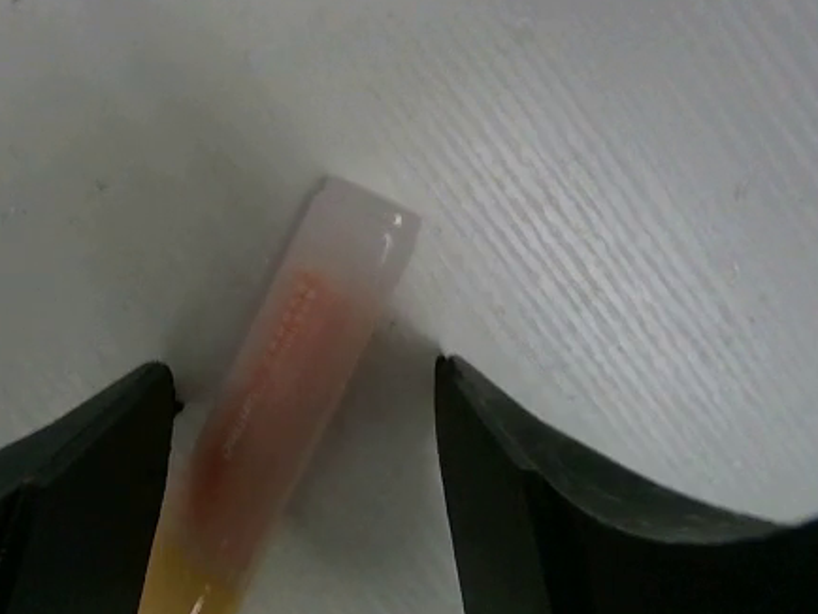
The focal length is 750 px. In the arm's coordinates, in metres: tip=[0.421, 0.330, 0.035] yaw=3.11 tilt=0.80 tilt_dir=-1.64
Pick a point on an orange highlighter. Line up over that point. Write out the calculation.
Orange highlighter: at (345, 262)
Going straight down, the gripper lands at: (303, 374)
Error right in the image ≈ 0.008 m
Error up in the image ≈ 0.022 m
Image right, in the arm's axes = (cos(yaw), sin(yaw)) = (cos(3.11), sin(3.11)) = (-1.000, 0.032)
Image up, in the arm's axes = (-sin(yaw), cos(yaw)) = (-0.032, -1.000)
Move = error right × image right + error up × image up = 0.008 × (-1.000, 0.032) + 0.022 × (-0.032, -1.000) = (-0.009, -0.022) m
Target = tip + move = (0.421, 0.330) + (-0.009, -0.022) = (0.412, 0.308) m
Distance to move = √((-0.009)² + (-0.022)²) = 0.024 m
Lined up before moving (within 0.02 m)? 0.024 ≥ 0.02, so no
